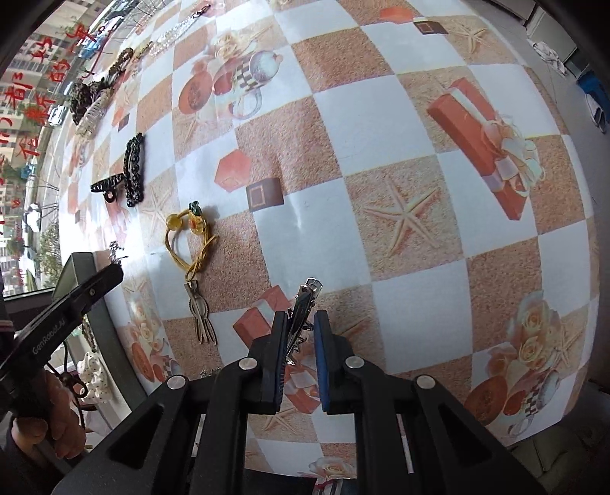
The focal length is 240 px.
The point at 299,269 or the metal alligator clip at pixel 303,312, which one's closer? the metal alligator clip at pixel 303,312
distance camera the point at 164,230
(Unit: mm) 184 millimetres
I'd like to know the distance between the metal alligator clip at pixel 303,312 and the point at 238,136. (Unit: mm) 134 millimetres
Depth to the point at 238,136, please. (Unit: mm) 155 millimetres
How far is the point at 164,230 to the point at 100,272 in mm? 71 millimetres
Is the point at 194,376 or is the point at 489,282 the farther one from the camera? the point at 194,376
